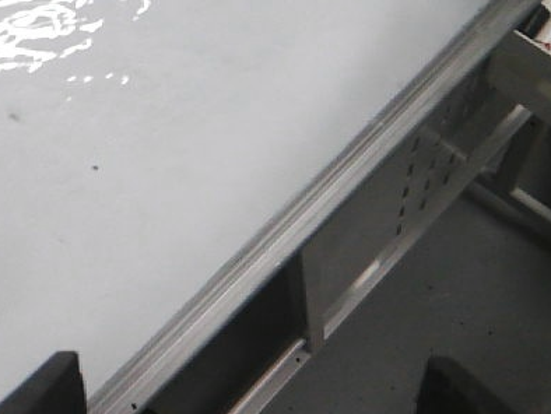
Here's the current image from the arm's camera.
Prompt: Find the difference in distance from the camera, the point at (381, 113) versus the point at (34, 301). Roughly is fine.
Response: 7 cm

Prompt: What's the camera's distance to the point at (301, 105)? Roughly is fine.
Response: 30 cm

Prompt: Please identify which of the point at (292, 410) and the point at (305, 343) is nearest the camera.
Response: the point at (305, 343)

Prompt: So how far away from us is the point at (451, 368) in this picture? Roughly is fine.
Response: 11 cm

